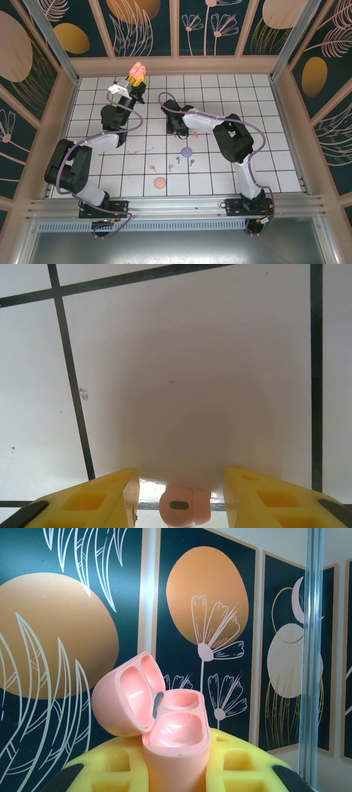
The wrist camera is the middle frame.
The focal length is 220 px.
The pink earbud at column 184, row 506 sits 11 mm from the gripper's fingertips.
